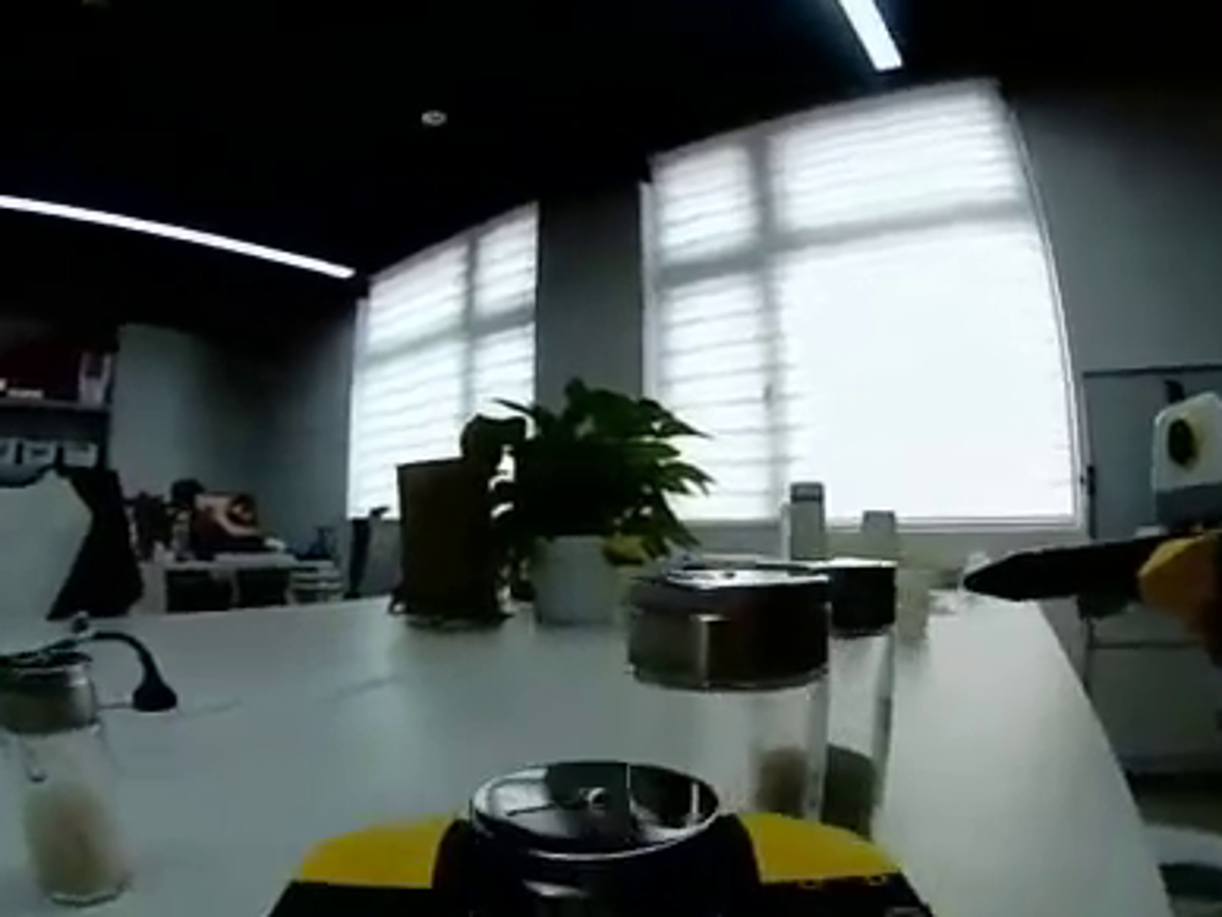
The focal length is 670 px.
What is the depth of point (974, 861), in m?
0.21
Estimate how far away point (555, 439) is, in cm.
99.6
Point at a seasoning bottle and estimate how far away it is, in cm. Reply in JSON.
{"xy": [45, 694], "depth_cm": 16.1}
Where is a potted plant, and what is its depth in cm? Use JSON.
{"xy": [584, 474], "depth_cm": 96.4}
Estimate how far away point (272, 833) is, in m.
0.25
